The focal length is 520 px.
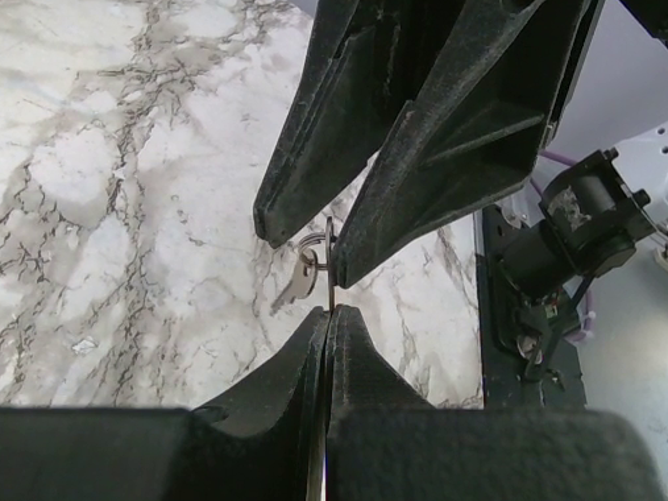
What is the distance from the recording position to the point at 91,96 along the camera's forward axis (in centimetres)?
36.4

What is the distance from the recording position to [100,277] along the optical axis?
29.2 centimetres

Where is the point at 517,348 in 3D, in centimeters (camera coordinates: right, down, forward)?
(16.4, 8.8, 45.3)

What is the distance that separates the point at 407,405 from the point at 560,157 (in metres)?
0.752

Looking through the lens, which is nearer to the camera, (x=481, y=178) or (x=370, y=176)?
(x=370, y=176)

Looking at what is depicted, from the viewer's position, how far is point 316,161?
0.143 metres

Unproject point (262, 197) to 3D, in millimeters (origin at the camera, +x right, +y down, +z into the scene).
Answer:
(-18, -14, 136)

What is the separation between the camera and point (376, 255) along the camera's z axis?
0.442ft

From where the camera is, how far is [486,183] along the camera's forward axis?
16.0 centimetres

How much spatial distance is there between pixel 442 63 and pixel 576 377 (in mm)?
446

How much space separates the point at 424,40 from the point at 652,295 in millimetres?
685

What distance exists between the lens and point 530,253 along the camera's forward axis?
48.1cm

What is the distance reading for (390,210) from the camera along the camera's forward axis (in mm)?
130

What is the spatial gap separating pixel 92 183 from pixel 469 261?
0.338m

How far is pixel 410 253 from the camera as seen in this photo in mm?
457

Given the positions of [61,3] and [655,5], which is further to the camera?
[61,3]

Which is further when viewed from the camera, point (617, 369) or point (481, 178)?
point (617, 369)

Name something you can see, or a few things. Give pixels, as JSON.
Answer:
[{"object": "small silver metal key", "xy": [303, 280]}]
